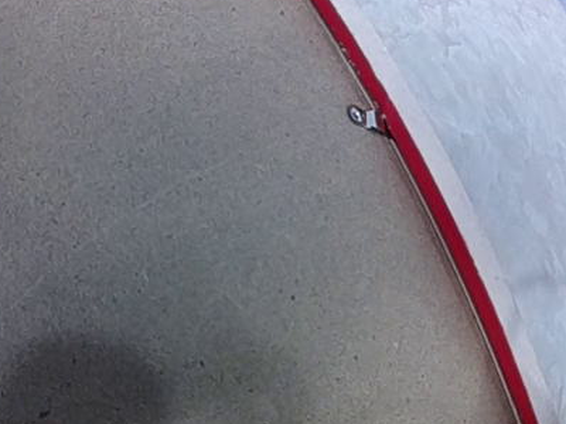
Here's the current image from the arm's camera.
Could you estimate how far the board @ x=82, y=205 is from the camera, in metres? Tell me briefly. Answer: 0.112 meters or so.
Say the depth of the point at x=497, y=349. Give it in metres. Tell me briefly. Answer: It's about 0.172 meters away.
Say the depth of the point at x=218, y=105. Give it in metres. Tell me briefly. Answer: Roughly 0.144 meters from the viewpoint.
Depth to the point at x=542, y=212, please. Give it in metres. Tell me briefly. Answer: Estimated at 0.256 meters.
